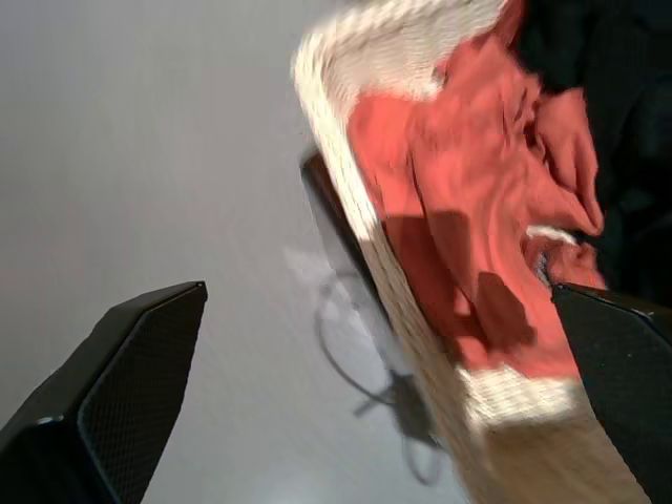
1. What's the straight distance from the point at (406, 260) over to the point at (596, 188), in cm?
~12.7 cm
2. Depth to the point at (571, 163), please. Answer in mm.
~252 mm
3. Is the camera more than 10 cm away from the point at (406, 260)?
yes
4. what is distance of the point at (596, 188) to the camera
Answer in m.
~0.250 m
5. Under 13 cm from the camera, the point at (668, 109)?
no
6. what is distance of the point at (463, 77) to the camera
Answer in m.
~0.273 m
